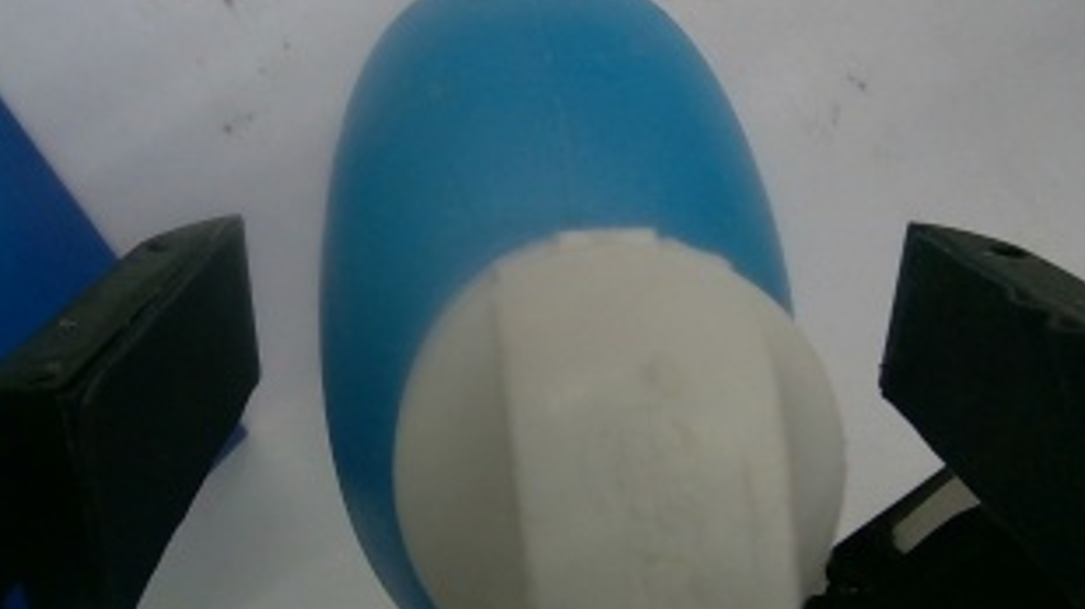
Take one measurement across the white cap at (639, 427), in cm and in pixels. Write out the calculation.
Physical size ~ 3.0 cm
Endpoints: (400, 427), (838, 427)
Size in the image = 838 - 400 = 438 px
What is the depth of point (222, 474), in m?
0.24
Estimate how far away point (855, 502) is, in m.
0.25
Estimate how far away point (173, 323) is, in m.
0.08
